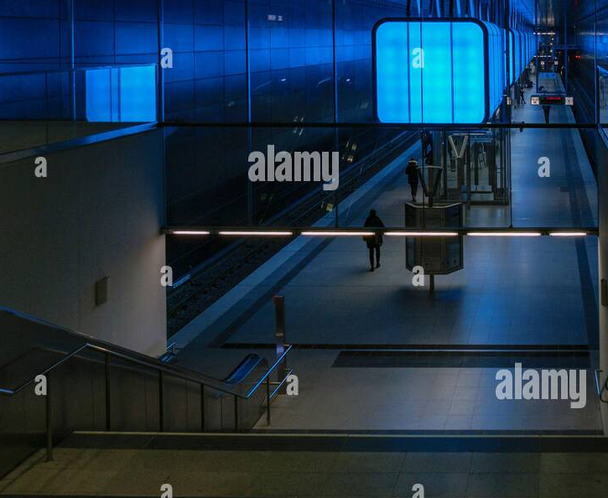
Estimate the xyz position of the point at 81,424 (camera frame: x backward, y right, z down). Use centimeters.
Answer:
(-973, -175, 139)

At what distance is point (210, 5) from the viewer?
21029 millimetres

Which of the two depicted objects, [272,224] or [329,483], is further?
[272,224]

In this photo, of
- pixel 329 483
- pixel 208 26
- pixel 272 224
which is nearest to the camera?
pixel 329 483

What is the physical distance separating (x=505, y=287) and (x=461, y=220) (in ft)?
16.8

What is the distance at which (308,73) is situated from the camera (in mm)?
20974

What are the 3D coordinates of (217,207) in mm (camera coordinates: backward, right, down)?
(-18432, -1298, -624)

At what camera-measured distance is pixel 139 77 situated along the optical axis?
1699cm

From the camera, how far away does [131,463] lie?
339 inches

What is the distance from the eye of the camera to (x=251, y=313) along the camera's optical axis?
20917 mm

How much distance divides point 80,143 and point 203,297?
7.23 m

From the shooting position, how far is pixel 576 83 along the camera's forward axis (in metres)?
27.0

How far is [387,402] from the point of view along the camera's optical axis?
15222 millimetres

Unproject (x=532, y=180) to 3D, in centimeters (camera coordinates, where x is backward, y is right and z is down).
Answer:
(-1797, 335, -100)

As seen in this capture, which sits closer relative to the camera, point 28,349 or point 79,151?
point 28,349

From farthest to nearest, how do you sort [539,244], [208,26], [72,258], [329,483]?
[539,244] > [208,26] > [72,258] > [329,483]

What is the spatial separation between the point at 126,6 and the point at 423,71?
566 centimetres

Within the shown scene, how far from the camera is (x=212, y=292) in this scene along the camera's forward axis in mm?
21900

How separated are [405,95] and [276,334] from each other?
4.31m

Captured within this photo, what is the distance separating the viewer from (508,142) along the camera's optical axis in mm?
17796

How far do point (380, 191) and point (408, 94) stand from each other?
303 cm

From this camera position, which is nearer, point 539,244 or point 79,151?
point 79,151

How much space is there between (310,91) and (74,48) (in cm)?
415
